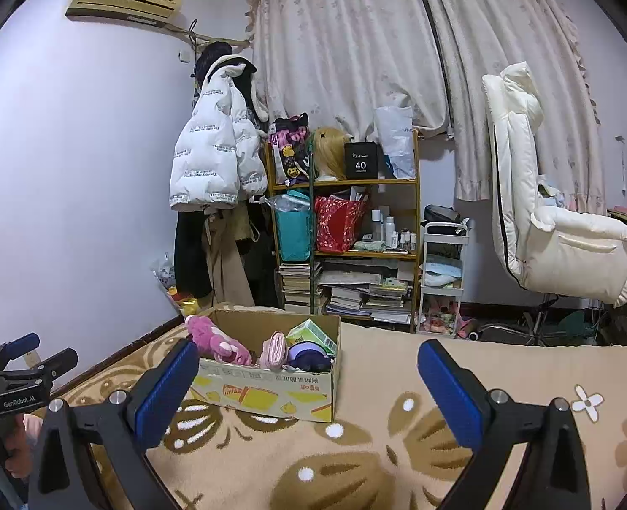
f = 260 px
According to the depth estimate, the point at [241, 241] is 133 centimetres from the camera.
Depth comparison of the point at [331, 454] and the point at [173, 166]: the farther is the point at [173, 166].
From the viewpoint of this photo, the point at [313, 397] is 32 centimetres away.
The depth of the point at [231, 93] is 104 centimetres.
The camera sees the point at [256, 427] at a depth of 33 centimetres.
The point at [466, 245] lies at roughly 93 centimetres from the camera.
